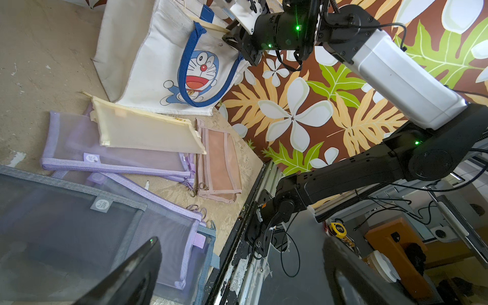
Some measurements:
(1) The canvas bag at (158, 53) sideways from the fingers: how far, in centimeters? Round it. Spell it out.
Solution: Left by seventeen centimetres
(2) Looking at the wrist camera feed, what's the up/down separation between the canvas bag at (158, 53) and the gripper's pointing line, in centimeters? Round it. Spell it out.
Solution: Up by ten centimetres
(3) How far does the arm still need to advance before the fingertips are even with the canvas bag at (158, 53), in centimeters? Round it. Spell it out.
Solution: Thirty-two centimetres
